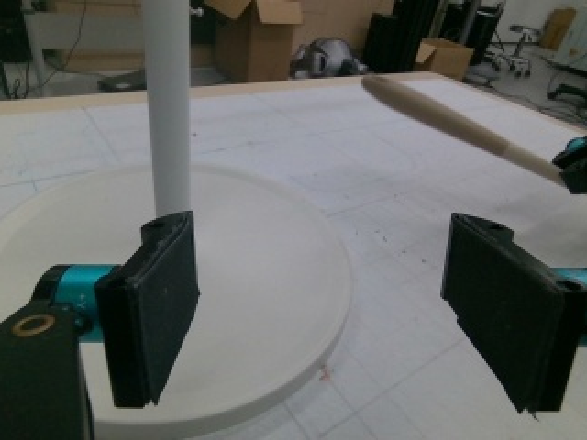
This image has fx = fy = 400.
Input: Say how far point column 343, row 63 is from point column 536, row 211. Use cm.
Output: 240.5 cm
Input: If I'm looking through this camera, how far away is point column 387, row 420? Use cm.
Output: 17.8 cm
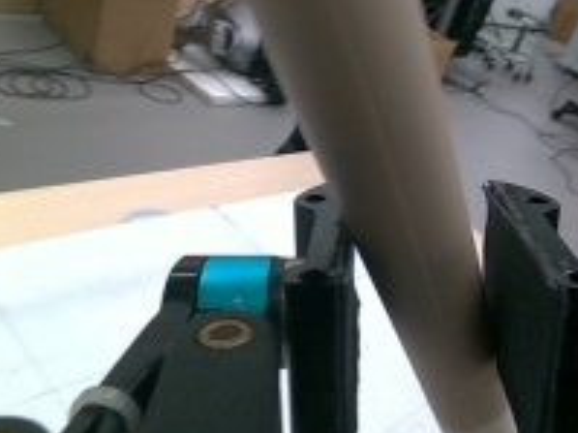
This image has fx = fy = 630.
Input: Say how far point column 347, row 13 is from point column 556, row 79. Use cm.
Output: 505.2 cm
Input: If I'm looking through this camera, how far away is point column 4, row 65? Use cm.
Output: 220.8 cm
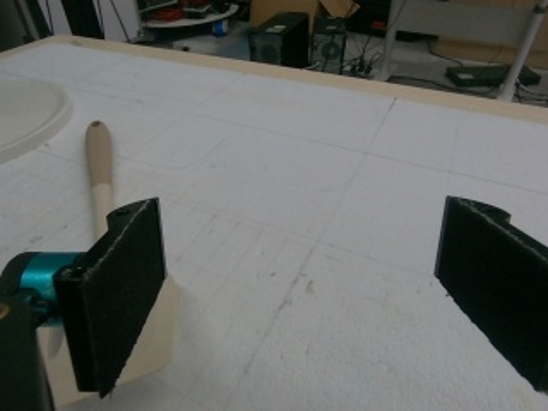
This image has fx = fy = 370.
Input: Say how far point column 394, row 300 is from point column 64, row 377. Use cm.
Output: 18.4 cm
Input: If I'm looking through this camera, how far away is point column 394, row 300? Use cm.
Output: 22.2 cm
